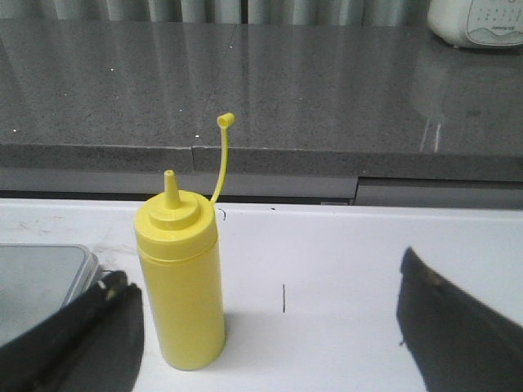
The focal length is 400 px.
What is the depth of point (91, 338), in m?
0.08
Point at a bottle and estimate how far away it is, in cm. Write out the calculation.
Location: (175, 224)
Edge pixels: (136, 238), (217, 242)
Span in pixels = sqrt((217 - 136)^2 + (242 - 238)^2) = 81 px
Real span: about 5.9 cm
Depth = focal length * real span / span in pixels = 400 * 5.9 / 81 = 29.1 cm
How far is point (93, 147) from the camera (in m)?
0.53
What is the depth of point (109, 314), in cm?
8.3
